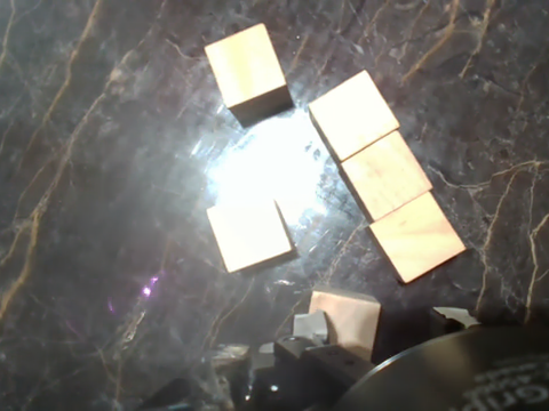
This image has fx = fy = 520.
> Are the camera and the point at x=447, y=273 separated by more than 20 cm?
Yes
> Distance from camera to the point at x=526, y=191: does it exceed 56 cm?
No
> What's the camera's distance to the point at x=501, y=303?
24.3 cm
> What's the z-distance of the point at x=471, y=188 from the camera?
24.8 cm
